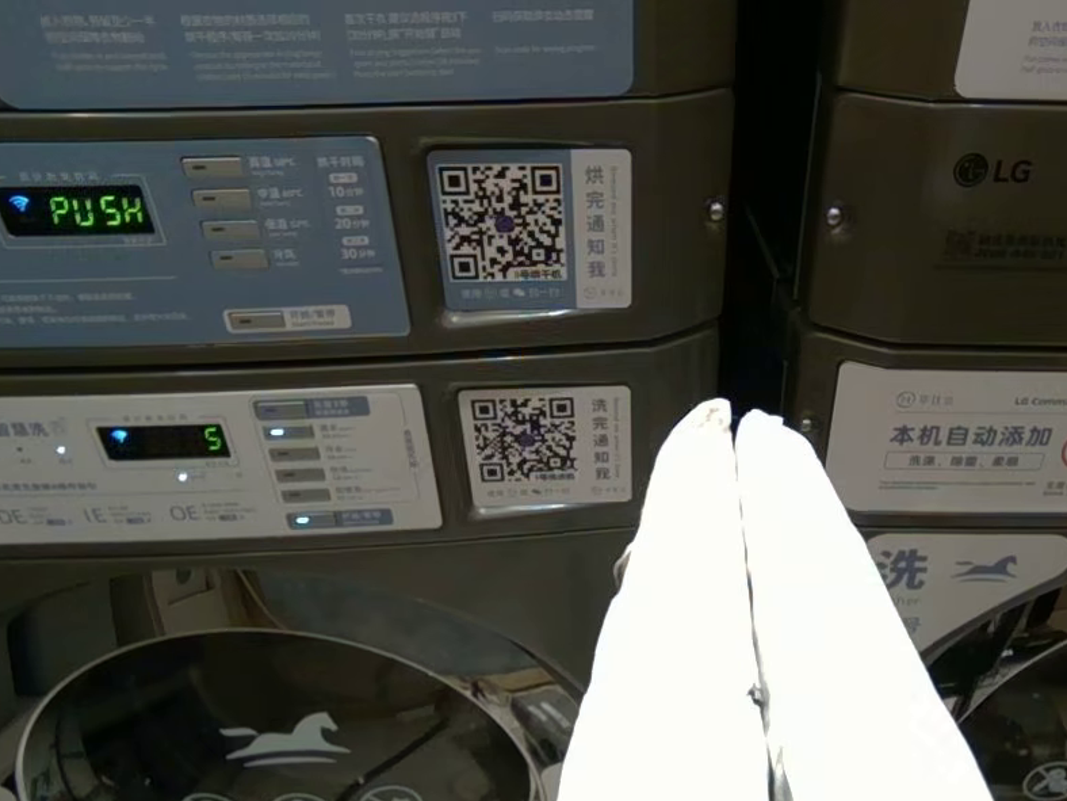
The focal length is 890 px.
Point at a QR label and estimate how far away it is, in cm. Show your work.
Position in the image: (546, 435)
Endpoints: (467, 452), (630, 442)
Span in the image = sqrt((630 - 467)^2 + (452 - 442)^2) = 163 px
Physical span: about 9.9 cm
Depth = focal length * physical span / span in the image = 890 * 9.9 / 163 = 54.1 cm
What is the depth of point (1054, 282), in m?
0.49
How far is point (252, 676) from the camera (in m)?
0.67
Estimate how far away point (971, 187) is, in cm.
45.8
